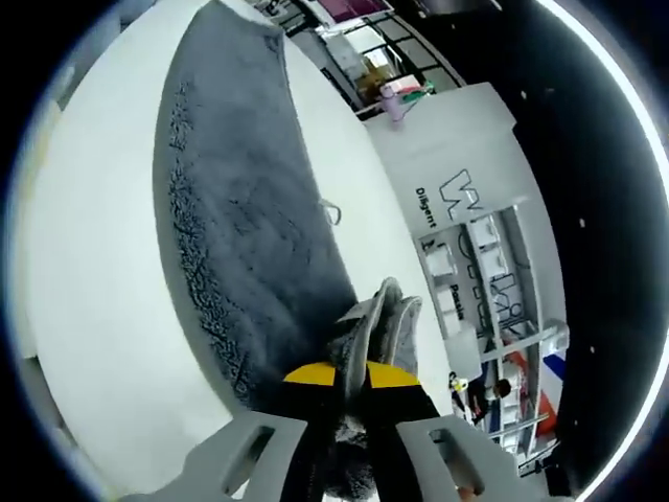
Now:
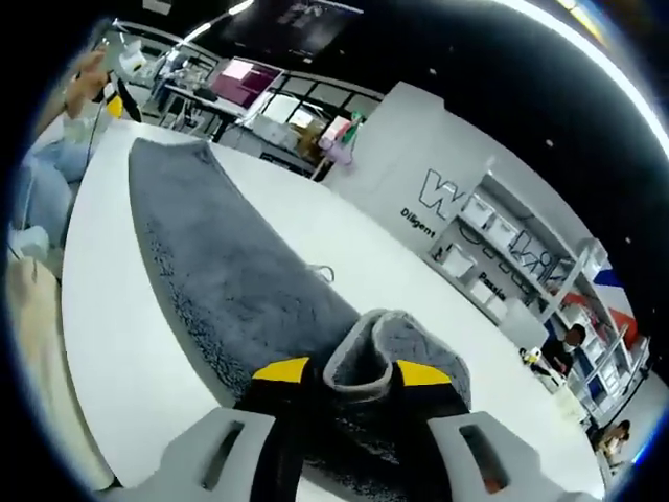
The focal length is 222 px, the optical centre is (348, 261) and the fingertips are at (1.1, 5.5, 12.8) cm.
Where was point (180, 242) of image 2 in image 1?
[208, 117]
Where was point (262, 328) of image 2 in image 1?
[253, 247]
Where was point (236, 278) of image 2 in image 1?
[250, 184]
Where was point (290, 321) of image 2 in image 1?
[283, 251]
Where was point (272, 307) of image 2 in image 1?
[271, 228]
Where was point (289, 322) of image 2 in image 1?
[281, 252]
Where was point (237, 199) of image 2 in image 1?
[287, 103]
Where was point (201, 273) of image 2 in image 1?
[215, 159]
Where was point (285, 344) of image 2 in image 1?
[270, 276]
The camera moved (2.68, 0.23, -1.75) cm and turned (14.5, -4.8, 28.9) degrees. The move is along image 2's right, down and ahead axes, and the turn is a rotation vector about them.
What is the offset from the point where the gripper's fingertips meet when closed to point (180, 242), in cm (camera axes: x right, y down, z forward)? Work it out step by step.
Match in image 1: (208, 117)
Lens distortion: too large to triangulate
Estimated depth ≈ 13.8 cm
Right of the camera ≈ -13.3 cm
Down from the camera ≈ -1.5 cm
From the fingertips = (right, down, depth) - fingertips = (-13.3, -1.5, 13.8) - (1.1, 5.5, 12.8) = (-14.4, -7.0, 1.0) cm
Between the fingers? no
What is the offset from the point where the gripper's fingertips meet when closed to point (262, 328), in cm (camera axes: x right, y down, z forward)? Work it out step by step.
Match in image 1: (253, 247)
Lens distortion: too large to triangulate
Estimated depth ≈ 13.4 cm
Right of the camera ≈ -5.6 cm
Down from the camera ≈ 4.5 cm
From the fingertips = (right, down, depth) - fingertips = (-5.6, 4.5, 13.4) - (1.1, 5.5, 12.8) = (-6.7, -1.0, 0.6) cm
Between the fingers? no
